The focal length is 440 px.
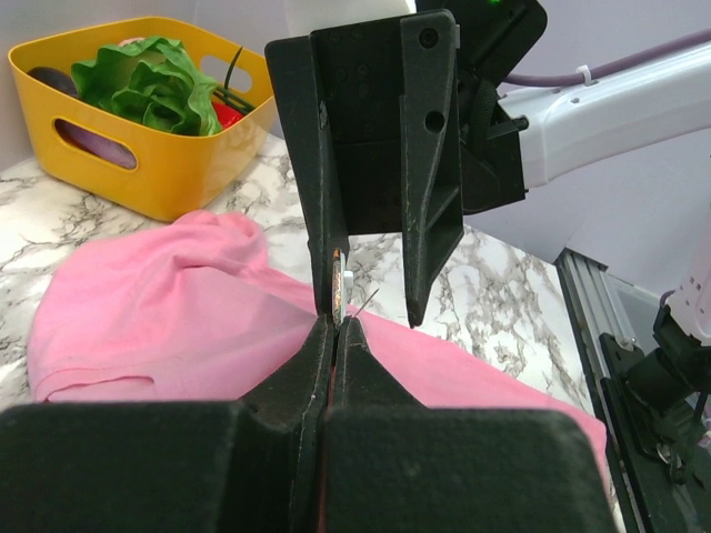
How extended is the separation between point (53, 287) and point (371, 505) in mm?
424

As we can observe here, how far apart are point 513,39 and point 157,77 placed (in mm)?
306

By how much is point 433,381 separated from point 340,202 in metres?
0.294

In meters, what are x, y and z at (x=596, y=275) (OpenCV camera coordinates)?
(0.432, 0.007, 0.786)

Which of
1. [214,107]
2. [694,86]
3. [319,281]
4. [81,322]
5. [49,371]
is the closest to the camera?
[319,281]

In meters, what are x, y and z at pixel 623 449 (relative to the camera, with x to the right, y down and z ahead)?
(0.302, 0.202, 0.490)

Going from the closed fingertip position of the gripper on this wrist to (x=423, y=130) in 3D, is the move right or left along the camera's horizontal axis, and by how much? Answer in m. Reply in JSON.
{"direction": "right", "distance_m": 0.032}

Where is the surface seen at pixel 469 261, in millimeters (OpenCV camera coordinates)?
(168, -16, 658)

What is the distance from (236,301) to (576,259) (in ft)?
2.133

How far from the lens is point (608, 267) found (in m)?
0.814

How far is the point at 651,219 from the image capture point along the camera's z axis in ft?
2.449

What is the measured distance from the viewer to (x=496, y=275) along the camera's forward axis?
65.7cm

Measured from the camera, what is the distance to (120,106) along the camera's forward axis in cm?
39.6

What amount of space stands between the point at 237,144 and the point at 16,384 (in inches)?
12.51

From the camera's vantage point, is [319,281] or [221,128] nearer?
[319,281]

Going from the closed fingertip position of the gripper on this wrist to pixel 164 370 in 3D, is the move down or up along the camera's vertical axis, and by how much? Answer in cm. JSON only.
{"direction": "down", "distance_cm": 6.1}

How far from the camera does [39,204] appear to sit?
0.431m

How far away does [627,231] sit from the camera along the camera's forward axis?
768 mm

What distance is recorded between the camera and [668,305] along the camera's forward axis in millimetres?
509

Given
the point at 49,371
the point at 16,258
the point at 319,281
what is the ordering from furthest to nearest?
the point at 16,258
the point at 49,371
the point at 319,281

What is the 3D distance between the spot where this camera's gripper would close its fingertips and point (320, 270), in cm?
2.9

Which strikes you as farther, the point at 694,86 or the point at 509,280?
the point at 509,280

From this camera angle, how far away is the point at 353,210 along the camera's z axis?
22.9 cm

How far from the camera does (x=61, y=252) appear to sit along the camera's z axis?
40.0cm

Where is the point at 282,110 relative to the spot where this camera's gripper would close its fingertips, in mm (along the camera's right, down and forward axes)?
(-26, -88, 37)

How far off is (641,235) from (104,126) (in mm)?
828
